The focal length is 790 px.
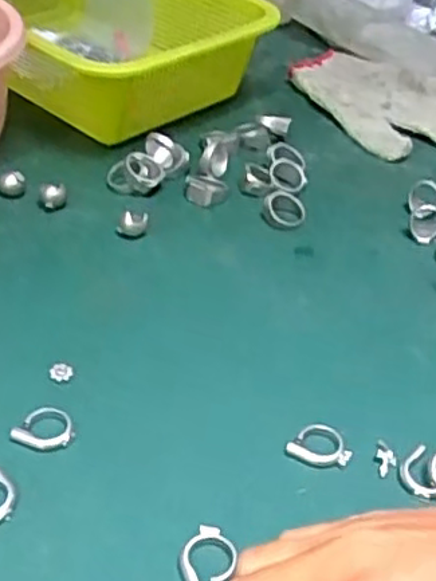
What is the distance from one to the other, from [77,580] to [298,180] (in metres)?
0.324

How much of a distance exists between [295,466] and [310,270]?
0.154m

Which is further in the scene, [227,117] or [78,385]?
[227,117]

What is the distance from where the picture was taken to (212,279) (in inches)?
18.55

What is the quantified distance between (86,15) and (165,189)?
0.285 meters

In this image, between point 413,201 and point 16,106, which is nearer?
point 413,201

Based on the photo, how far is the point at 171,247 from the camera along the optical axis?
19.32 inches

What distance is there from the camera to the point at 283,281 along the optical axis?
0.472m

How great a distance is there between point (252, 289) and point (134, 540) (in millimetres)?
181

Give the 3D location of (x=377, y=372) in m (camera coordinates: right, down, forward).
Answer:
(0.084, 0.043, 0.412)

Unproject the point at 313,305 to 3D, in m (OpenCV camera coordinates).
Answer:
(0.055, 0.009, 0.455)

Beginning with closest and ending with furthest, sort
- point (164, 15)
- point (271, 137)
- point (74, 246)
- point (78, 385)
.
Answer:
1. point (78, 385)
2. point (74, 246)
3. point (271, 137)
4. point (164, 15)

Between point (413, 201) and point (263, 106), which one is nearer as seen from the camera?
point (413, 201)

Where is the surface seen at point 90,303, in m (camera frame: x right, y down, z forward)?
(-0.071, 0.008, 0.441)

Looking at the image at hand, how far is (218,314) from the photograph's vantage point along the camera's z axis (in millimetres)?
446

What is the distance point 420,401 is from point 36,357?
0.644 feet

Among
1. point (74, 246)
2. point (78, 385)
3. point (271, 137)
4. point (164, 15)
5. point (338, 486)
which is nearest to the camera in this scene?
point (338, 486)

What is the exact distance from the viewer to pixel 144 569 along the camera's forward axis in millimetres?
315

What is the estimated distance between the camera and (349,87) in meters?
0.673

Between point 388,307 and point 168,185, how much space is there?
18.0 centimetres

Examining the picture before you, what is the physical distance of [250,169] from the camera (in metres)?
0.543

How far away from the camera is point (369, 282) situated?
47.5 centimetres

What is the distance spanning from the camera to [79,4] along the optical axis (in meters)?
0.742
